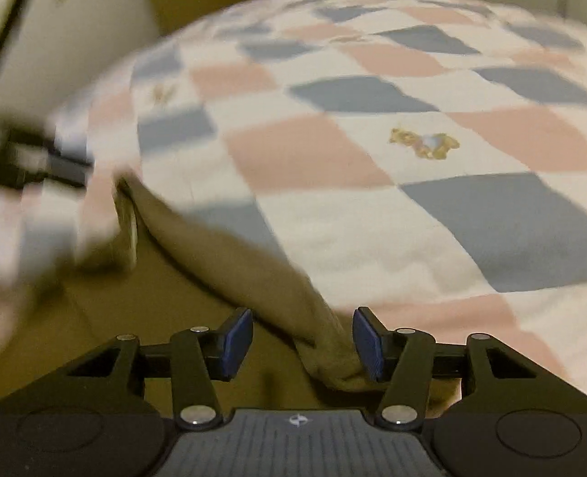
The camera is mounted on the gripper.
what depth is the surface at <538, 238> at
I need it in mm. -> about 223 millimeters
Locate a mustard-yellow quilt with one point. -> No mustard-yellow quilt in view, so I can't say.
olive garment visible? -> yes
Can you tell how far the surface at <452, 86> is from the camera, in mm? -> about 389 millimeters
